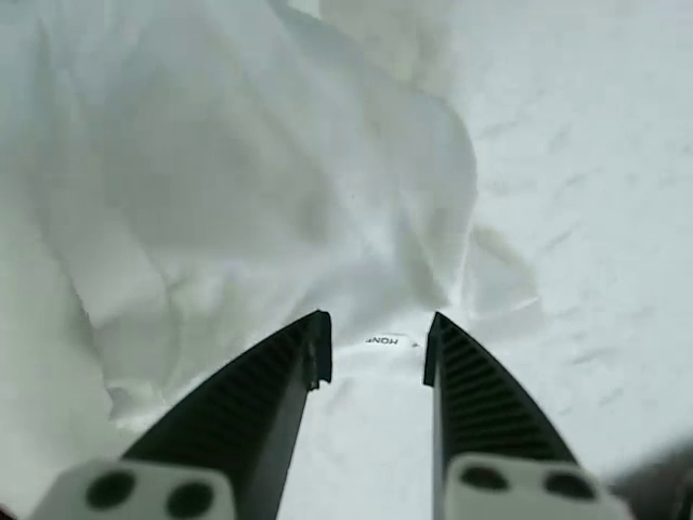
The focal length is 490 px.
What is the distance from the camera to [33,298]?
201mm

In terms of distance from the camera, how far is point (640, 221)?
7.65 inches

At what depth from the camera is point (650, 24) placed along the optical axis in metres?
0.169

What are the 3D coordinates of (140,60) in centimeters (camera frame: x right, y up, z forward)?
(-7.5, 6.9, 17.0)

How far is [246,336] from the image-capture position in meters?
0.209

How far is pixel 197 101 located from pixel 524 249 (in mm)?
137

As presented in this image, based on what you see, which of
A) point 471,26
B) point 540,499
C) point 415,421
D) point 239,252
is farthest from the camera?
point 415,421

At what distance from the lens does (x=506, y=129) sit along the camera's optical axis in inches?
7.10

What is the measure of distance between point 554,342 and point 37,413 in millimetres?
234

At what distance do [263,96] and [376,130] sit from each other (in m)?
0.042

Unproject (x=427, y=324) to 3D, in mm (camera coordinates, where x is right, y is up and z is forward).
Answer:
(30, -27, 207)

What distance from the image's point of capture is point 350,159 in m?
0.183

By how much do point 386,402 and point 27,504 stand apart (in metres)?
0.188

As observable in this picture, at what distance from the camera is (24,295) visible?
0.201 m

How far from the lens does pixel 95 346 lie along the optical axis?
0.209 metres

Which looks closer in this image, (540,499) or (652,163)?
(540,499)

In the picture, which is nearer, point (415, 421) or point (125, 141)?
point (125, 141)

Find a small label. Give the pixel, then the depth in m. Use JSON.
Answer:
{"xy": [381, 341], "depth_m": 0.211}
